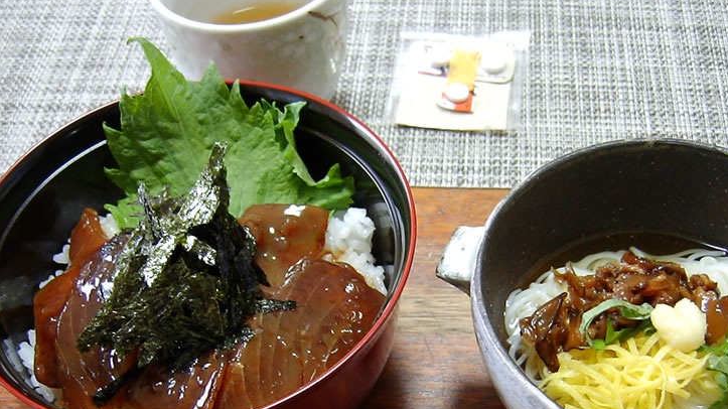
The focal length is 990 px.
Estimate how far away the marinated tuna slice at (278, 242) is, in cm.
35.5
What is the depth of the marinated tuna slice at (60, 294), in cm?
33.2
